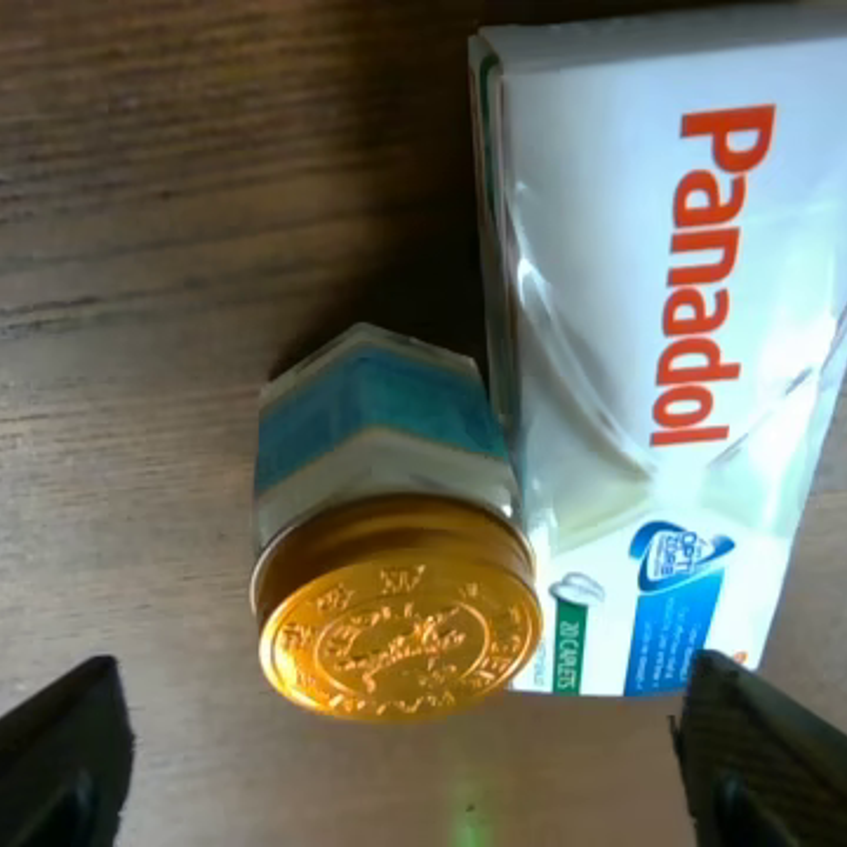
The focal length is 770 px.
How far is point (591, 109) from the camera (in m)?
0.08
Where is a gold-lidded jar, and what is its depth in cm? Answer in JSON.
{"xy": [396, 608], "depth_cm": 9.7}
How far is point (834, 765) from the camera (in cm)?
6.6
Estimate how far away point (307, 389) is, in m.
0.12
